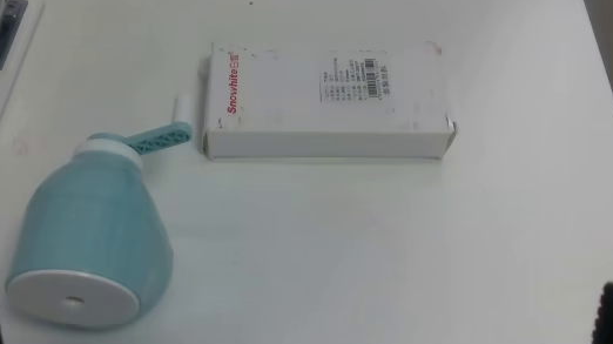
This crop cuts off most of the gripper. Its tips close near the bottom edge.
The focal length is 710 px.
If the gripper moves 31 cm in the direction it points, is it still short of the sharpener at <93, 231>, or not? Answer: no
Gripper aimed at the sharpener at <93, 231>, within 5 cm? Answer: no
